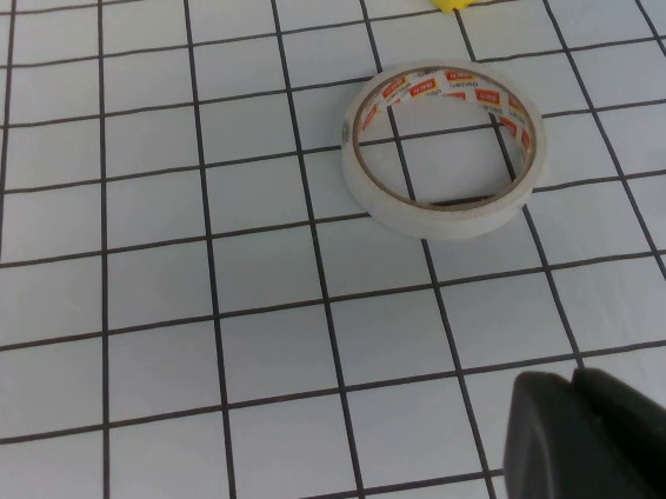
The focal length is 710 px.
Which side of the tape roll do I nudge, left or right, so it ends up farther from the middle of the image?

left

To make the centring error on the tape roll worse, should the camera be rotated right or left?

left

